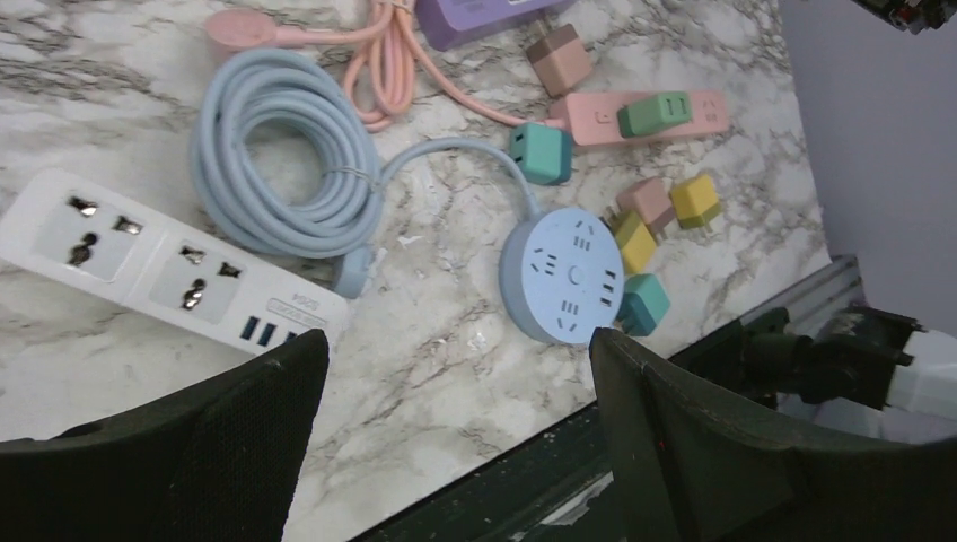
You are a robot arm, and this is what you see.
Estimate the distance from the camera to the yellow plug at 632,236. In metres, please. 0.430
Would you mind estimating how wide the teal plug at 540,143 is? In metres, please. 0.050
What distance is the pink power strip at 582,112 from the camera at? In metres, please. 0.406
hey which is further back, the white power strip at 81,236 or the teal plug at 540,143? teal plug
